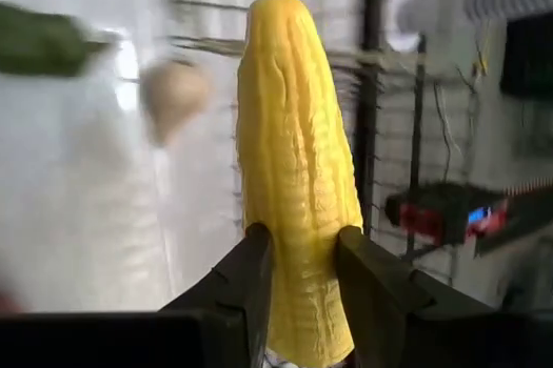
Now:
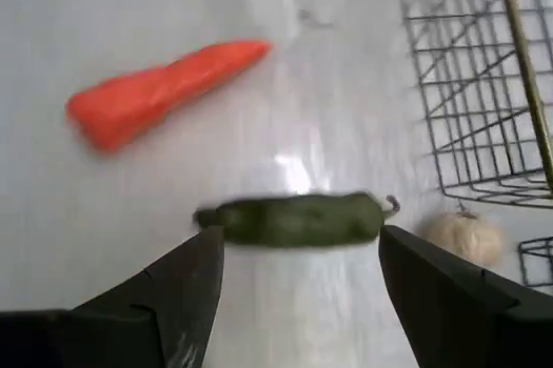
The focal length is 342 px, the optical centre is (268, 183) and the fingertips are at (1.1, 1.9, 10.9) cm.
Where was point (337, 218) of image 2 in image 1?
[24, 34]
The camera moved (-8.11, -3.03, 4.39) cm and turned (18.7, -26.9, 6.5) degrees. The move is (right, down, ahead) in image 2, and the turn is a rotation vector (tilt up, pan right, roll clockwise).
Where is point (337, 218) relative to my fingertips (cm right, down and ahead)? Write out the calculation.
In image 1: (24, 34)
Lens distortion: small
Without the rotation = (24, 34) rotated by (-18.7, 26.9, -6.5) degrees = (219, 183)
Shift in x = 219 - 337 = -118 px
Pixels from centre = 219 - 268 = -49 px
Depth = (focal length × move right - pixels from centre × move ahead) / shift = (342 × (-8.11) - (-49) × 4.39) / (-118) = (-2773.62 - (-215.11)) / (-118) = -2558.51 / (-118) = 21.7 cm
Right of the camera = (x - centre x) × depth / focal length = (337 - 268) × 21.7 / 342 = 4.4 cm
Down from the camera = (y - centre y) × depth / focal length = (218 - 183) × 21.7 / 342 = 2.2 cm
From the fingertips = (right, down, depth) - fingertips = (4.4, 2.2, 21.7) - (1.1, 1.9, 10.9) = (3.3, 0.3, 10.8) cm
Is that point where the fingertips would close? no
